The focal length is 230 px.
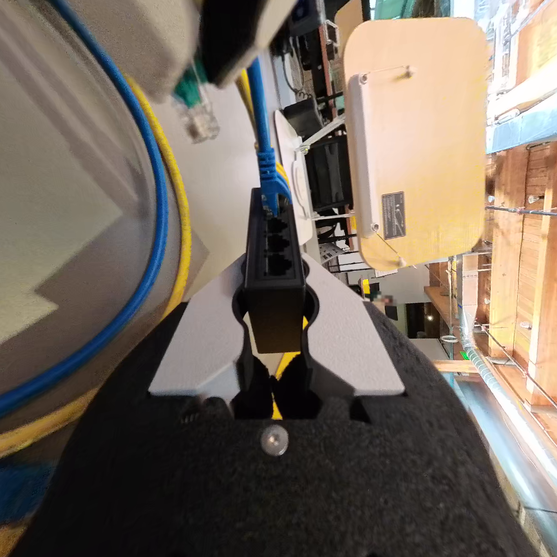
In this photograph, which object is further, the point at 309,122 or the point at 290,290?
the point at 309,122

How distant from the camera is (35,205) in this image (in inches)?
3.37

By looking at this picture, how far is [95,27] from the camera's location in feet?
0.128

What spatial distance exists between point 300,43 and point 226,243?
307.9cm

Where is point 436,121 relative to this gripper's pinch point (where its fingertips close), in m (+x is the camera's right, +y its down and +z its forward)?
(0.240, -0.224, 0.202)

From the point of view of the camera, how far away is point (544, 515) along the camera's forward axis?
2.937 meters

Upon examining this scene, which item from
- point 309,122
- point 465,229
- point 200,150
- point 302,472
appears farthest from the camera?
point 309,122

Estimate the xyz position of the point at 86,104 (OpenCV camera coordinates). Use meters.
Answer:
(-0.087, -0.079, 0.106)

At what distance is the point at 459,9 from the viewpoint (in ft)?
11.297

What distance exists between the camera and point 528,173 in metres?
3.835

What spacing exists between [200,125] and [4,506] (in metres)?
0.130

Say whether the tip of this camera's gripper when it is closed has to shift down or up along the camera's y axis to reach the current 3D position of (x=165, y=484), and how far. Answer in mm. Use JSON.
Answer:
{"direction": "down", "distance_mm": 53}

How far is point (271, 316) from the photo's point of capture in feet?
0.329

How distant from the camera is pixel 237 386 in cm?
7.2

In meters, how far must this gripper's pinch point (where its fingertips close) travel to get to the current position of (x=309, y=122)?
0.441

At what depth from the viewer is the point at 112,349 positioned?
106mm

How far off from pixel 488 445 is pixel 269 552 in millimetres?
6012

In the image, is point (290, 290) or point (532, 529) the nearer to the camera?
point (290, 290)

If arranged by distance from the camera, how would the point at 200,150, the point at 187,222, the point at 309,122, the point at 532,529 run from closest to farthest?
1. the point at 187,222
2. the point at 200,150
3. the point at 309,122
4. the point at 532,529

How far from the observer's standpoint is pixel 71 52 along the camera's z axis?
10.2 cm

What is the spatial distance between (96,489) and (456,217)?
1.657 ft

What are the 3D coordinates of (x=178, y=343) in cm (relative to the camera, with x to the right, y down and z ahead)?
(-3.3, 2.1, 7.6)

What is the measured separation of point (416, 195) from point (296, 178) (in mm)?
203

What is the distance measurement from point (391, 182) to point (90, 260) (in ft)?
1.277

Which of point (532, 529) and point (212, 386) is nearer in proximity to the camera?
point (212, 386)

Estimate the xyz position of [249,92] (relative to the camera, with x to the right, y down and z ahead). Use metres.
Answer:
(-0.012, -0.076, 0.095)

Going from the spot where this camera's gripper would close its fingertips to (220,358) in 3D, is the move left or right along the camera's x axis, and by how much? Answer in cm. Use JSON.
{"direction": "left", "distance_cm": 1.7}
